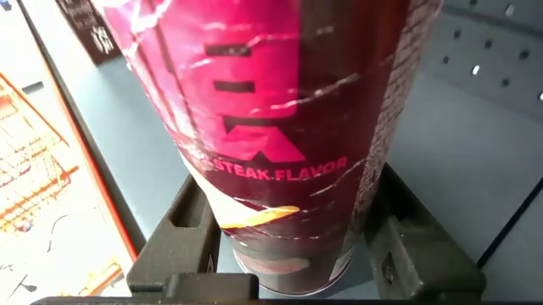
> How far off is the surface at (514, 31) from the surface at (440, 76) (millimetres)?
66 mm
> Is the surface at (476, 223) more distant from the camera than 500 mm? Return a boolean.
False
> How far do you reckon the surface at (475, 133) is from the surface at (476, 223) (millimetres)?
90 mm
